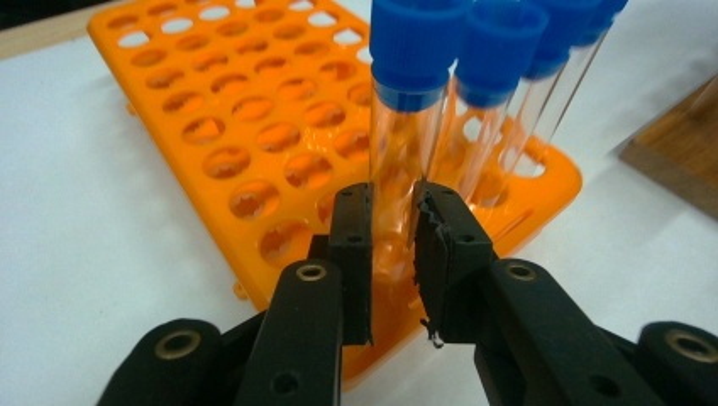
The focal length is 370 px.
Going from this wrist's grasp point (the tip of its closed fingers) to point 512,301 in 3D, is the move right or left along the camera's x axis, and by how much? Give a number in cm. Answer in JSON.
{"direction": "right", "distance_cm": 1.7}

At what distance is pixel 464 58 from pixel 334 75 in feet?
0.407

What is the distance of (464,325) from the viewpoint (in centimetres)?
7.9

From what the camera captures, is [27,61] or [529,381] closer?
[529,381]

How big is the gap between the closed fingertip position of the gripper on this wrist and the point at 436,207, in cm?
3.0

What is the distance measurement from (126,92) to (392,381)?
0.173m

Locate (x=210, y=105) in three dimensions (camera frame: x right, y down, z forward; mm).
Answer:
(-65, -43, 160)

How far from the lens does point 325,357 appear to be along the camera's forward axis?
0.052 m

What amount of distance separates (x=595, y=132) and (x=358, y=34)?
15.1cm

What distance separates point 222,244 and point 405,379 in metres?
0.084

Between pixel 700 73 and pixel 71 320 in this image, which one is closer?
pixel 71 320

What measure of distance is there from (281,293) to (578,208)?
17.3 cm

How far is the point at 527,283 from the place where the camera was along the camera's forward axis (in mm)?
68

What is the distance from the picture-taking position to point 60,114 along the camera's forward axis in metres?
0.230

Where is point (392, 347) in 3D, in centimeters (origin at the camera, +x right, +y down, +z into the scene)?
(0.8, 3.5, 9.0)

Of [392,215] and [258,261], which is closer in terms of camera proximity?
[392,215]

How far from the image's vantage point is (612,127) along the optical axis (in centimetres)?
22.1

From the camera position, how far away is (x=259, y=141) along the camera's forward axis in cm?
14.8

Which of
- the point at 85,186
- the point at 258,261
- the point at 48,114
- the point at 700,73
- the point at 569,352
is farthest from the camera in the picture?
the point at 700,73

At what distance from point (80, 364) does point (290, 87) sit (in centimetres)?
14.2

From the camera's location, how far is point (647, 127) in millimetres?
199

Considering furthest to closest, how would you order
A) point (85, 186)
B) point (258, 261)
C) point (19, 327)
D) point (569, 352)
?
point (85, 186)
point (19, 327)
point (258, 261)
point (569, 352)

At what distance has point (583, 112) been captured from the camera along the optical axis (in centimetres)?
22.9

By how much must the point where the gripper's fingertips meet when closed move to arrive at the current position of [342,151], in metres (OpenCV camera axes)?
(-0.016, -0.029, 0.036)

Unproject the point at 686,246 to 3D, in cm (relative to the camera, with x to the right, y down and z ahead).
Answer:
(15.5, 2.0, 17.2)

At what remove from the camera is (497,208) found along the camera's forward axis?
126mm

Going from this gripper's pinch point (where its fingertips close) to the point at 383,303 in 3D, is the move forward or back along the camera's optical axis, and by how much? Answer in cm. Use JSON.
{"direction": "back", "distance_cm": 2.1}
